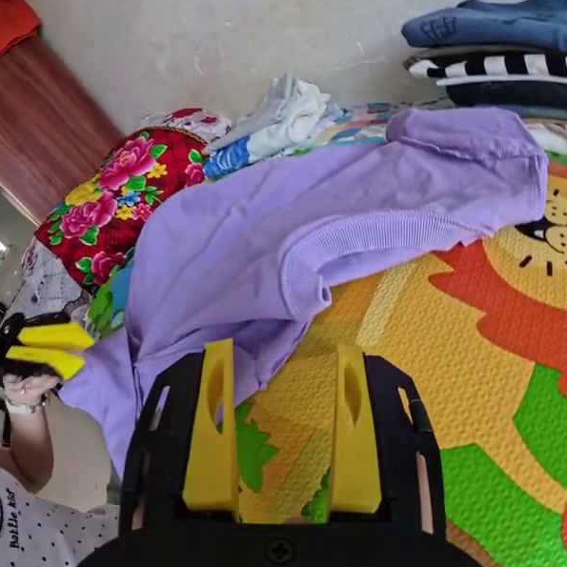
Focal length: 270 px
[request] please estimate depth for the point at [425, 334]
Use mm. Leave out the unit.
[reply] 210
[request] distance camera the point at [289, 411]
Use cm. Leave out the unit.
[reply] 21.9
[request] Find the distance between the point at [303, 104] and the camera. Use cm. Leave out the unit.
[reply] 72.4
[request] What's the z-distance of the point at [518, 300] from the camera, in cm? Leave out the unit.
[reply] 18.3
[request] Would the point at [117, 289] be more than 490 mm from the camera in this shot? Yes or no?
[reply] yes
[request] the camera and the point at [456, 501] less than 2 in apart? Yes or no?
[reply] no
